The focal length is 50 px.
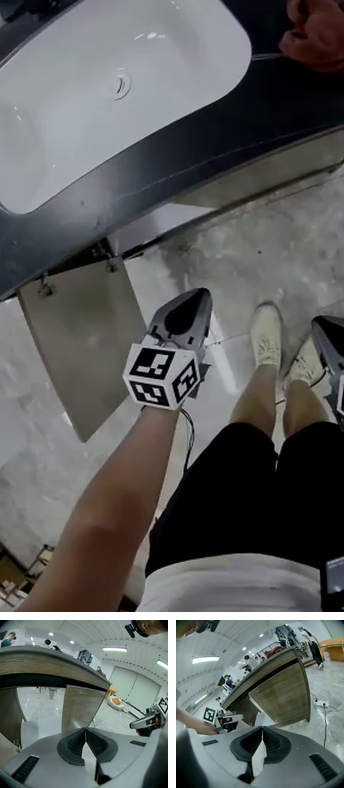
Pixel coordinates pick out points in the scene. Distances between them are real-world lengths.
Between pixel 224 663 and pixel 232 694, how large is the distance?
3.87 m

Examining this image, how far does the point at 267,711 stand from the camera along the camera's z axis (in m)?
0.42

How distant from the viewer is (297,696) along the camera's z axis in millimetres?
284

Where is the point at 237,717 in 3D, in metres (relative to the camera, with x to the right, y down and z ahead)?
(-0.105, 0.063, 0.221)

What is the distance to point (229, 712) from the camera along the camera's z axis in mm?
515

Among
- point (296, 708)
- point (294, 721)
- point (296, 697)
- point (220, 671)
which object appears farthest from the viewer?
point (220, 671)

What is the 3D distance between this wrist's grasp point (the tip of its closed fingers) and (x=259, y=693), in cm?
24.6

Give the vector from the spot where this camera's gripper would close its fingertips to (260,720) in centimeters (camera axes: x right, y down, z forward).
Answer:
(0.7, 20.6, 64.7)

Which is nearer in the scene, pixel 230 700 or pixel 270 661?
pixel 270 661

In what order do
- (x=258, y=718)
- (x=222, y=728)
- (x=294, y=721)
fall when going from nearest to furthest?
(x=222, y=728)
(x=294, y=721)
(x=258, y=718)

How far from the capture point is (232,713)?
532 mm

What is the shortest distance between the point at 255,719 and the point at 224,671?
4113 millimetres

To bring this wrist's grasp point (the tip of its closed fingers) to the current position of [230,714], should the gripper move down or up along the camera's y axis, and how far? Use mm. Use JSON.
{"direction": "down", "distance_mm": 67}

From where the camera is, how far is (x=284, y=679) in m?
0.24

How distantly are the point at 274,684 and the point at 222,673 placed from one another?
4.39 m

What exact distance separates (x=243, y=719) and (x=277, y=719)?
0.43 metres

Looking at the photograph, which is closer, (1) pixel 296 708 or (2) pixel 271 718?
(1) pixel 296 708

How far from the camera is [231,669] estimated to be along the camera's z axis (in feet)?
9.27

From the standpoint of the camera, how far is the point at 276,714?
1.385 feet

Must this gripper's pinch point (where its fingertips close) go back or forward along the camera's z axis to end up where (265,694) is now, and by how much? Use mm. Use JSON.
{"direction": "forward", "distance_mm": 215}

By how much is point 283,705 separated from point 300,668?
275mm

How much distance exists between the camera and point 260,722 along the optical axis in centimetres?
72.5

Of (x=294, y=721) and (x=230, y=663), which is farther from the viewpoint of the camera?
(x=230, y=663)

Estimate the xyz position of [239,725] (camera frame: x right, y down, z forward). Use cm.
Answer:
(-24.8, 25.9, 54.4)

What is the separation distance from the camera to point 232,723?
225mm

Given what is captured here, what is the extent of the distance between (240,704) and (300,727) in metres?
0.88

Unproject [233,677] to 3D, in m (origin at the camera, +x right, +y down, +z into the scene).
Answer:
(-1.851, -1.785, 2.979)
